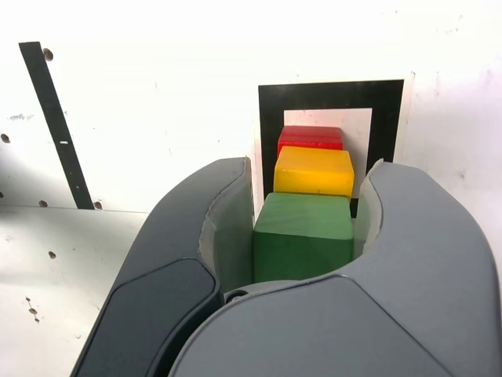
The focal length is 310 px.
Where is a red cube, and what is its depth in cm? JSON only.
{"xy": [311, 137], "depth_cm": 19.8}
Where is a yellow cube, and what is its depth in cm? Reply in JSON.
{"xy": [313, 170], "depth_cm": 15.8}
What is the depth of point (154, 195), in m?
0.279
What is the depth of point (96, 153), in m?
0.271
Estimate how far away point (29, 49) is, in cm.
24.1
